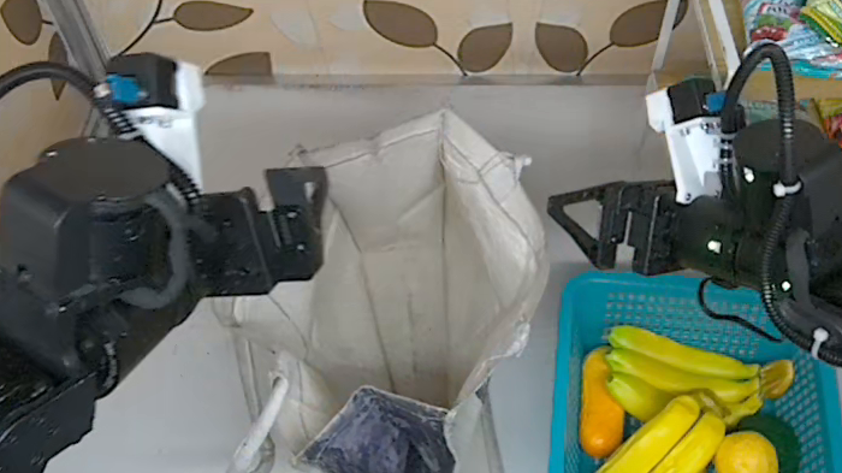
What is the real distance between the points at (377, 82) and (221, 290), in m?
0.737
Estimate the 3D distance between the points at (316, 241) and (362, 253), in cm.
49.8
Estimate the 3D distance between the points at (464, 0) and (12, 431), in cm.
88.2
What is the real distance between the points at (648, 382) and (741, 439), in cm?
11.6
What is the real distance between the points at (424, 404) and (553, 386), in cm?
22.8
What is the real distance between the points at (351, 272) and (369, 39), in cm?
36.2
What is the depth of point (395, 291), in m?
1.012
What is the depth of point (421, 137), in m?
0.828
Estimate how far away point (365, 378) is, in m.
0.904
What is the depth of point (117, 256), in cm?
39.7
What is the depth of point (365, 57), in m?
1.215
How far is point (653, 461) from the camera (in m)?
0.809
